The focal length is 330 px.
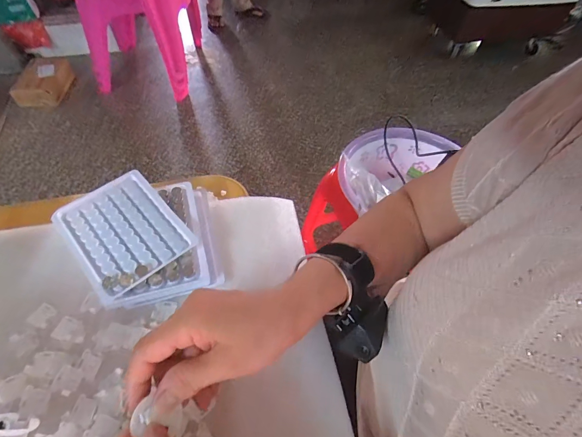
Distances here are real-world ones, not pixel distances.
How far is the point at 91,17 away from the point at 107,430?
6.087 feet

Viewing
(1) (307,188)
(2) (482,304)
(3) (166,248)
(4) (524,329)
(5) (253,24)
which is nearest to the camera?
(4) (524,329)

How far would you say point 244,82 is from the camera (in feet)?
6.264

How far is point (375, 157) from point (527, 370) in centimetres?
63.3

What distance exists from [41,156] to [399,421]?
1.728 meters

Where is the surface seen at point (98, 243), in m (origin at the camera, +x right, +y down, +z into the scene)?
(-0.190, 0.024, 0.323)

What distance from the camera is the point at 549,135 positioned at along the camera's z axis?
0.205 metres

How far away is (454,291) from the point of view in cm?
22.8

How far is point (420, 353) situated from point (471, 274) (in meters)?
0.070

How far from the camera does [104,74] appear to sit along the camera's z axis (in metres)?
1.735

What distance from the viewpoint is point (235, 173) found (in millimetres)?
1418

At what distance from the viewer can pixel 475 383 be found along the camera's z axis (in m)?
0.204

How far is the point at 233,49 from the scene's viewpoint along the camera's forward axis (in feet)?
7.380

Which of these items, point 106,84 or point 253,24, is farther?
point 253,24

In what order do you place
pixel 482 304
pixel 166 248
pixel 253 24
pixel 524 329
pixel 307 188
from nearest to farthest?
pixel 524 329, pixel 482 304, pixel 166 248, pixel 307 188, pixel 253 24

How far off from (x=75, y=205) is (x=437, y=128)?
1.818 metres

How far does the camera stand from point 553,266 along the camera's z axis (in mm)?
180

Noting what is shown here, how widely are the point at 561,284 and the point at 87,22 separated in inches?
79.61

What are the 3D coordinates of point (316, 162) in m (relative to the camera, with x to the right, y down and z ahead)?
(0.117, -0.252, 1.476)

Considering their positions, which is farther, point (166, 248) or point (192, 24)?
point (192, 24)

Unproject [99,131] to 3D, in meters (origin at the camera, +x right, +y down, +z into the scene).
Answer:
(-0.924, -0.421, 1.574)

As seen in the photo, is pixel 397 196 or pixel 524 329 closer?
pixel 524 329

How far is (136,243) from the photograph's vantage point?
0.325 meters
